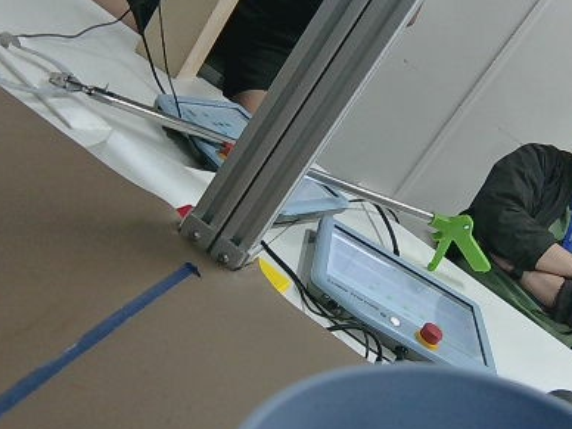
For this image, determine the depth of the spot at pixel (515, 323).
1186 millimetres.
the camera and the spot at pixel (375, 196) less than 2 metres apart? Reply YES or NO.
YES.
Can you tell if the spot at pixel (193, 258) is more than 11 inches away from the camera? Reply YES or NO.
YES.
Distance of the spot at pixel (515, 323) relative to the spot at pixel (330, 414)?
1091 millimetres.
